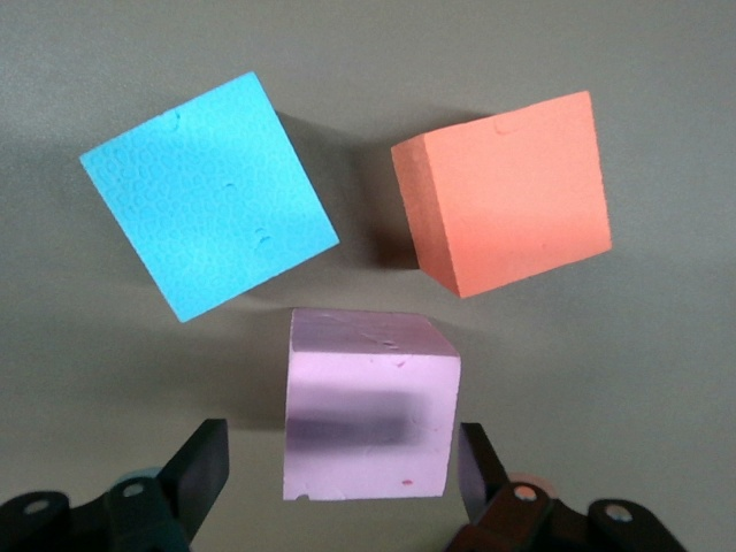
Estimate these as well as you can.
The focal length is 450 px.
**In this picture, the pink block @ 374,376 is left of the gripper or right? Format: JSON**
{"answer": "right"}

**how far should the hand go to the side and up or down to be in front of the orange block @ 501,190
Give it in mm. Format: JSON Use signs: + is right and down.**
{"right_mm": 56, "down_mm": -94}

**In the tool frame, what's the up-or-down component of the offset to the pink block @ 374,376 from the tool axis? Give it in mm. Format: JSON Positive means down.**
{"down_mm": -29}

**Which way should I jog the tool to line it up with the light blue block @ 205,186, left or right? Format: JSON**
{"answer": "left"}

